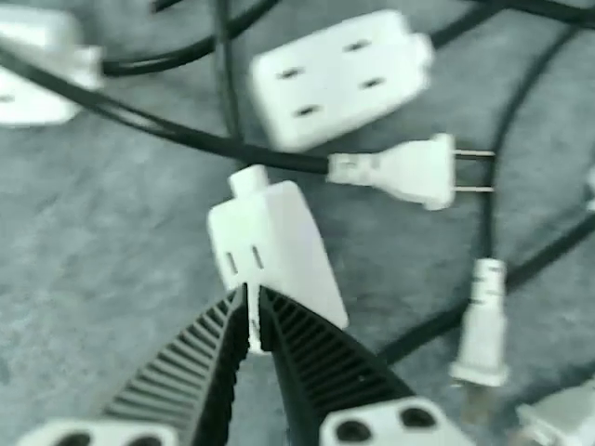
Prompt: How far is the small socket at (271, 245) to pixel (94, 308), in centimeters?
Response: 7.0

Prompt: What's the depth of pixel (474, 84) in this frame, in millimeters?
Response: 149

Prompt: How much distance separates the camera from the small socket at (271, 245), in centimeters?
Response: 12.3

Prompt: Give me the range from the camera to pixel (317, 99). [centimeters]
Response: 12.7

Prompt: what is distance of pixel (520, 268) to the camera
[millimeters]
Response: 147

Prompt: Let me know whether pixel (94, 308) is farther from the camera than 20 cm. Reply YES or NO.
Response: NO.

